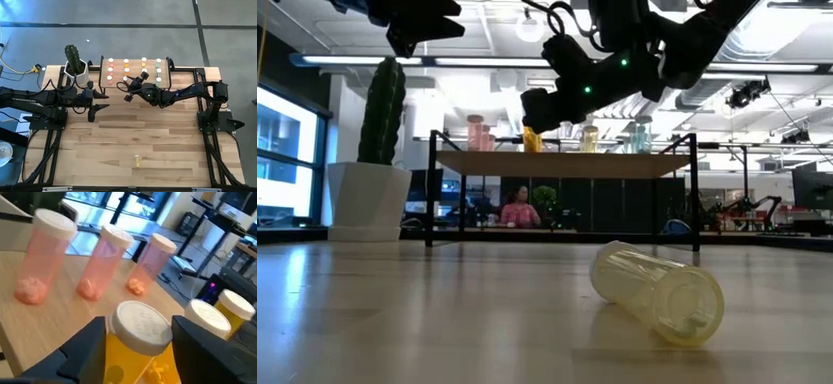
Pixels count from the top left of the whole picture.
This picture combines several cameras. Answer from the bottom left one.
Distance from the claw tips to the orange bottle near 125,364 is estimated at 1.8 centimeters.
